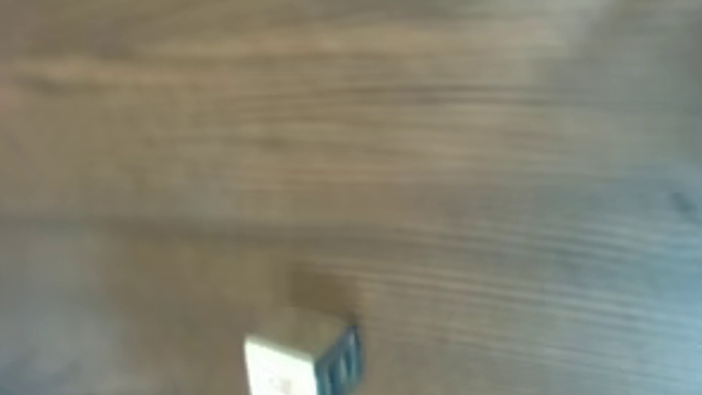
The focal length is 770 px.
(1) camera to the pale block near (298, 379) distance pls
A rough figure will do.
Solution: 27 centimeters
(2) Please determine how far apart the pale block near (298, 379) and pixel (588, 5) are. A rough figure will do.
Solution: 16 centimeters
(3) What's the distance from my viewpoint to pixel (96, 143)? A rough figure will do.
Solution: 33 centimeters
(4) what is distance of pixel (217, 27) to the camera
A rough figure will do.
Solution: 27 centimeters
(5) Judging from the image, how far is pixel (591, 322) from pixel (96, 143)? A rough figure will do.
Solution: 21 centimeters
(6) What distance separates pixel (591, 322) from the camera? A rough figure will do.
Solution: 24 centimeters
(7) Estimate the camera's range to pixel (657, 148). A rough figure will do.
Solution: 20 centimeters
